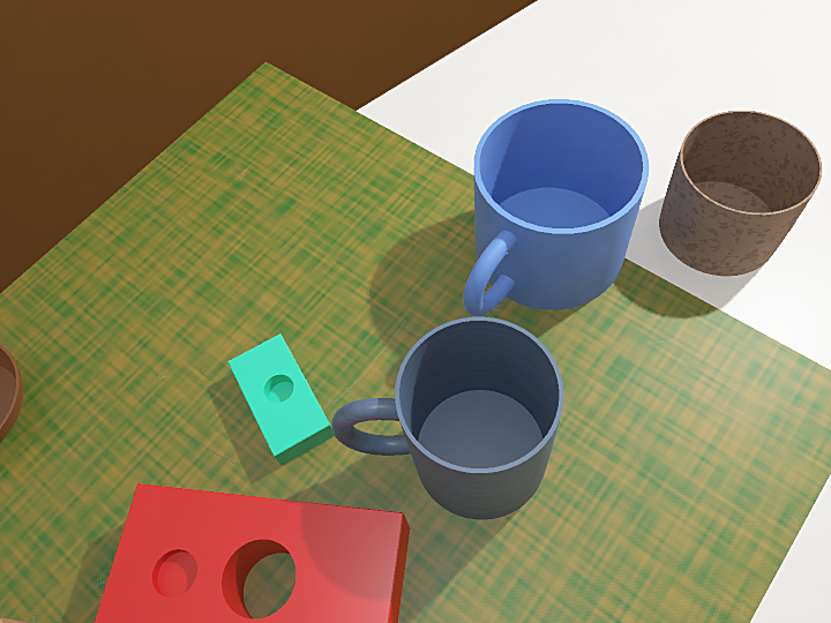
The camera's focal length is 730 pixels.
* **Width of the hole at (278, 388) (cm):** 1.6
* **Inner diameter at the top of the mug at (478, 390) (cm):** 6.7
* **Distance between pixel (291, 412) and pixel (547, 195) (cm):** 20.5
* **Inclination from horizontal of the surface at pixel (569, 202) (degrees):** 0
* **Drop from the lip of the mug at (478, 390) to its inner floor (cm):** 7.8
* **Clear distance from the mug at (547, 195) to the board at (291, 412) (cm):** 9.2
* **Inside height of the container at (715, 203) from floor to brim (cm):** 5.9
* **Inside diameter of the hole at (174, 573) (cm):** 2.1
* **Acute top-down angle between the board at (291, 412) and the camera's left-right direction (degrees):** 60
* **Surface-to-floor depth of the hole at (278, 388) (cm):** 1.0
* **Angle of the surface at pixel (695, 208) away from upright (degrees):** 0
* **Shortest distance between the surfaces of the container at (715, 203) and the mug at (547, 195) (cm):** 2.2
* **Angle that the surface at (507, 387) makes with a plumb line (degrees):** 1
